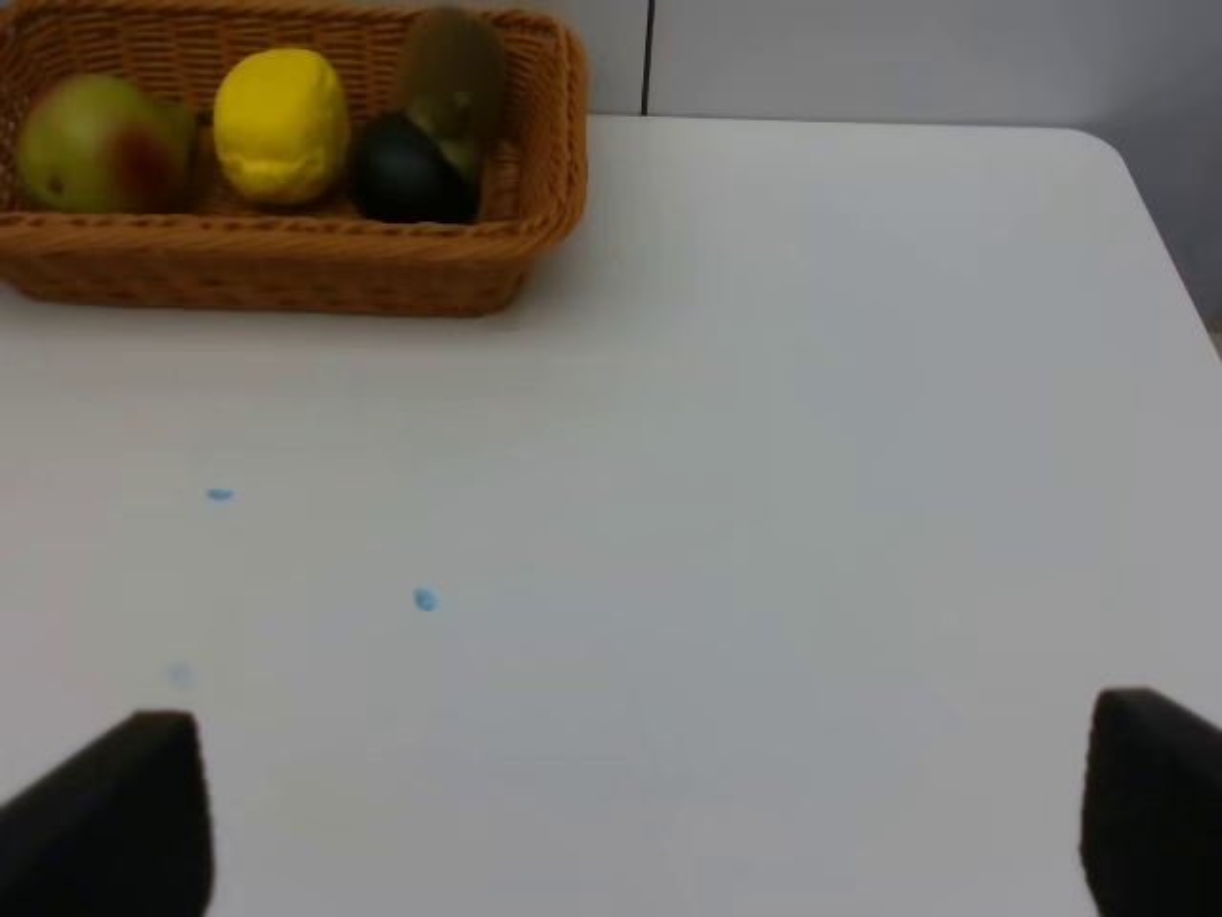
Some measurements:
What gripper opening do I need for the lemon (cm)? Reply in plain English.
Answer: It's about 6.2 cm across.
